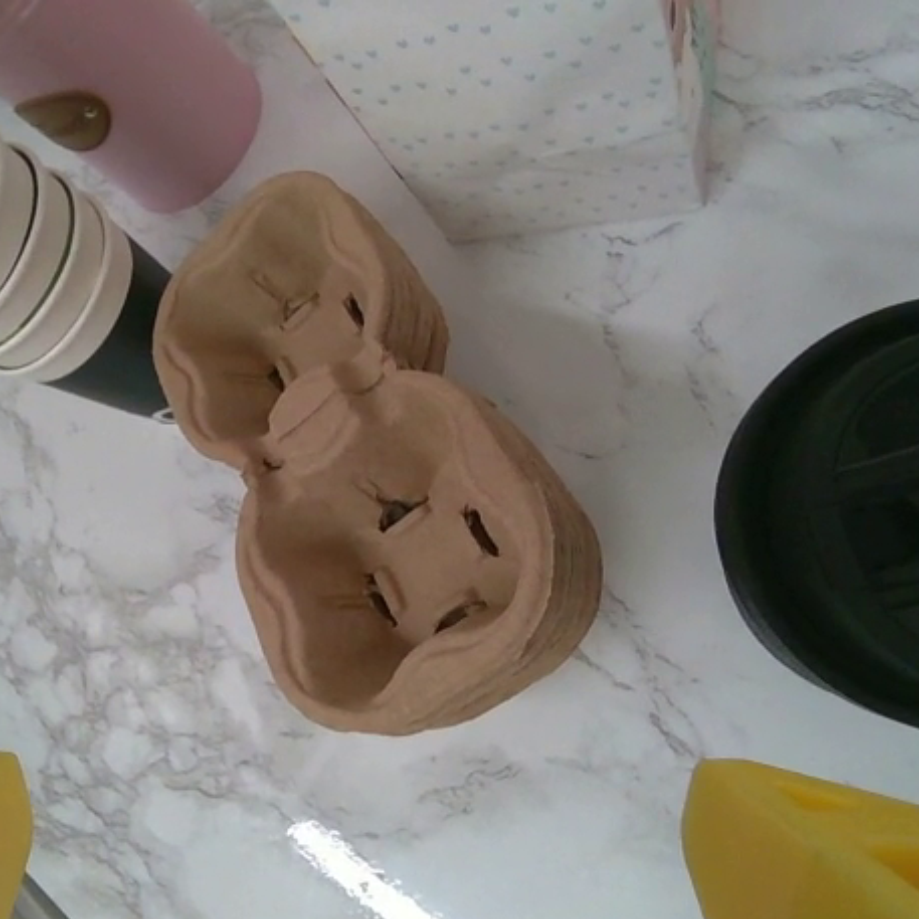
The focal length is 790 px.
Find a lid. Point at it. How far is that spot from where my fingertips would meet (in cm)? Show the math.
Where the fingertips would meet: pixel (356, 794), depth ≈ 9.3 cm
Lid: pixel (855, 513), depth ≈ 14.8 cm
Ahead = object depth − fingertip depth = 14.8 − 9.3 = 5.5 cm
Right of the fingertips ≈ 9.4 cm
Down from the fingertips ≈ -3.1 cm
Total distance = √(ahead² + right² + down²) = √(5.5² + 9.4² + (-3.1)²) = 11.3 cm
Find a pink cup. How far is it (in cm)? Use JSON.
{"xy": [135, 69], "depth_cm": 39.3}
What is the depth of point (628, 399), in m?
0.310
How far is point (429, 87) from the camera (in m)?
0.268
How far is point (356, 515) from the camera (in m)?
0.295
